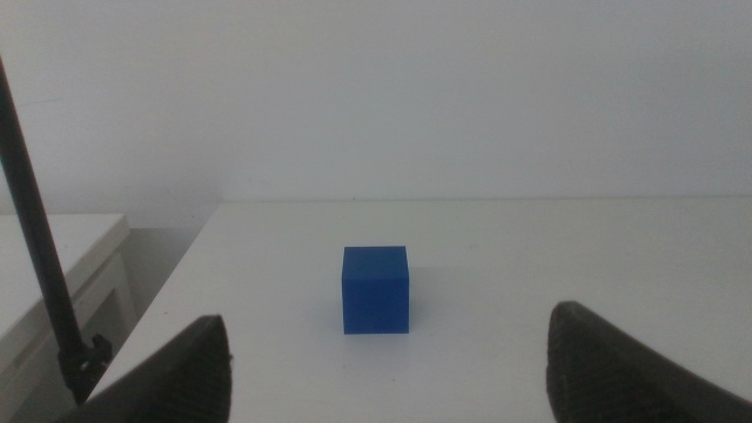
Suppose I rotate this shot 90° clockwise to make it portrait. Will the thin dark rod at <19, 192> sit higher or lower in the frame than the blue cube at <374, 264>?
higher
With col = 1 - int(2 * x / width), which index would the thin dark rod at <19, 192> get, column 0 or column 1?
column 1
